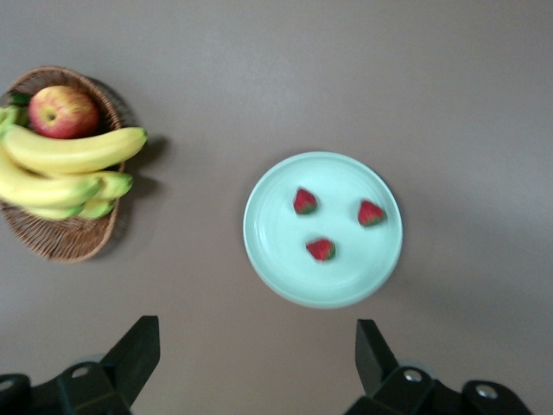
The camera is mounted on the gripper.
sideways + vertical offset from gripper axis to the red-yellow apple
left 26 centimetres, up 16 centimetres

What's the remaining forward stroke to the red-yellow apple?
approximately 26 centimetres

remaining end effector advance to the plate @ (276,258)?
approximately 29 centimetres

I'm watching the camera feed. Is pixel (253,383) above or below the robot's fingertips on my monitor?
below

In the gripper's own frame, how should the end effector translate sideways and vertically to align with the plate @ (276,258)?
right 1 centimetre, down 3 centimetres

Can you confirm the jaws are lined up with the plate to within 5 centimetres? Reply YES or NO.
YES

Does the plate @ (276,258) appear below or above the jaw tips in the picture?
above

